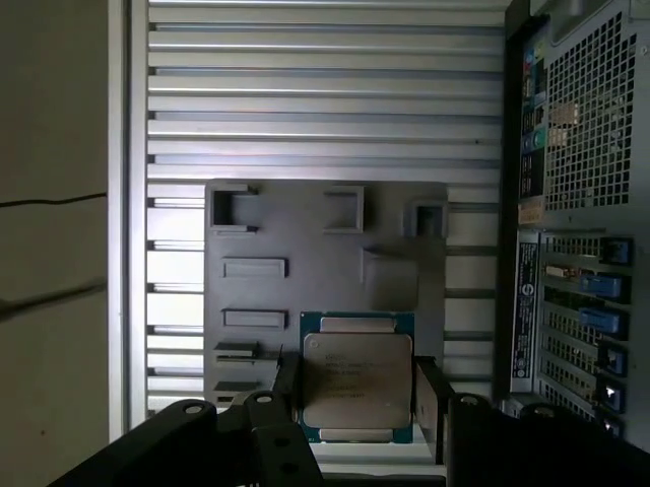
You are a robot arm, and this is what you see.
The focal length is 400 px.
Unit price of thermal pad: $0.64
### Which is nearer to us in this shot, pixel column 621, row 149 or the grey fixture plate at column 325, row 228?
pixel column 621, row 149

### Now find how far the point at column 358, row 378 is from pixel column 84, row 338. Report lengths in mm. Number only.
1279

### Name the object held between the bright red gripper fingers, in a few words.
The fingers are black; they're at a processor chip.

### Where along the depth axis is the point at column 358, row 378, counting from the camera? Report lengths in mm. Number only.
156

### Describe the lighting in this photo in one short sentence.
The lighting is uneven, with a bright metal surface in the middle and dark areas around it.

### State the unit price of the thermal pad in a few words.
$0.64

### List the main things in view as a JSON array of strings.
["processor chip", "grey fixture plate", "black gripper fingers", "ribbed metal surface", "computer case", "dark cable"]

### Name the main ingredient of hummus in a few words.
Chickpeas

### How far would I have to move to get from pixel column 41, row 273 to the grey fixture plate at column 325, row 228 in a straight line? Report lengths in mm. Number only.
1196

